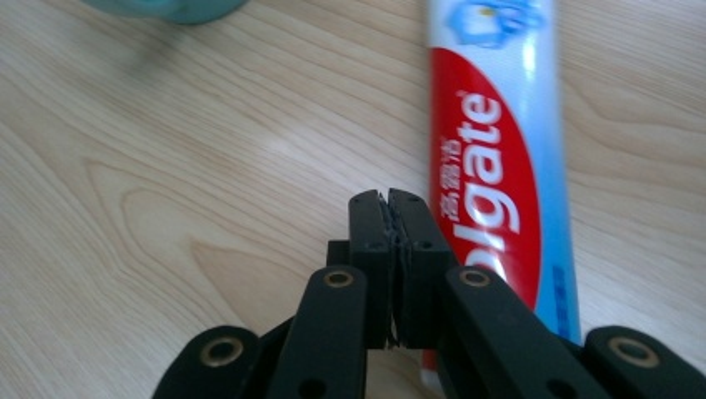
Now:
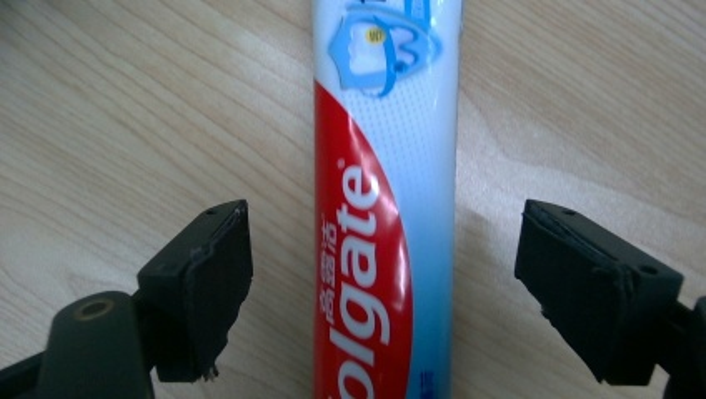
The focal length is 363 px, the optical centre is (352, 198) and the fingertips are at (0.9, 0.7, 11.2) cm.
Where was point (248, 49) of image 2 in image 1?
[360, 56]
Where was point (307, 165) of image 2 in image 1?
[416, 138]
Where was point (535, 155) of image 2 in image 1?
[630, 114]
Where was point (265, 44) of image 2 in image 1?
[374, 52]
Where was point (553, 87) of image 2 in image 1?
[637, 61]
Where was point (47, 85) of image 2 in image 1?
[192, 95]
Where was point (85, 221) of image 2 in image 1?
[213, 197]
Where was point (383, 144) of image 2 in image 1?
[501, 79]
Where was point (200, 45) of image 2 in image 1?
[318, 57]
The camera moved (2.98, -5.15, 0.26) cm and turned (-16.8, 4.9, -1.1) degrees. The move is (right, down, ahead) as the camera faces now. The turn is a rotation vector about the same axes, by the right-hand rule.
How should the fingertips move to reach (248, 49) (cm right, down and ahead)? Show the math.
Same point in image 1: (360, 56)
Lens distortion: small
Without the rotation = (360, 56) rotated by (16.8, -4.9, 1.1) degrees = (332, -88)
Disparity in y = -88 - 49 = -137 px
Pixels from centre = -88 - 198 = -286 px
Depth = (focal length * move down - pixels from centre * move ahead) / disparity = (363 * (-5.15) - (-286) * 0.26) / (-137) = (-1869.45 - (-74.36)) / (-137) = -1795.09 / (-137) = 13.1 cm
Right of the camera = (x - centre x) * depth / focal length = (248 - 352) * 13.1 / 363 = -3.8 cm
Down from the camera = (y - centre y) * depth / focal length = (49 - 198) * 13.1 / 363 = -5.4 cm
Offset = (right, down, depth) - fingertips = (-3.8, -5.4, 13.1) - (0.9, 0.7, 11.2) = (-4.7, -6.1, 1.9) cm
Between the fingers? no
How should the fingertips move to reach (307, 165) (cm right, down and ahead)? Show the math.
Same point in image 1: (416, 138)
Lens distortion: small
Without the rotation = (416, 138) rotated by (16.8, -4.9, 1.1) degrees = (391, 22)
Disparity in y = 22 - 165 = -143 px
Pixels from centre = 22 - 198 = -176 px
Depth = (focal length * move down - pixels from centre * move ahead) / disparity = (363 * (-5.15) - (-176) * 0.26) / (-143) = (-1869.45 - (-45.76)) / (-143) = -1823.69 / (-143) = 12.8 cm
Right of the camera = (x - centre x) * depth / focal length = (307 - 352) * 12.8 / 363 = -1.6 cm
Down from the camera = (y - centre y) * depth / focal length = (165 - 198) * 12.8 / 363 = -1.2 cm
Offset = (right, down, depth) - fingertips = (-1.6, -1.2, 12.8) - (0.9, 0.7, 11.2) = (-2.5, -1.9, 1.6) cm
Between the fingers? no
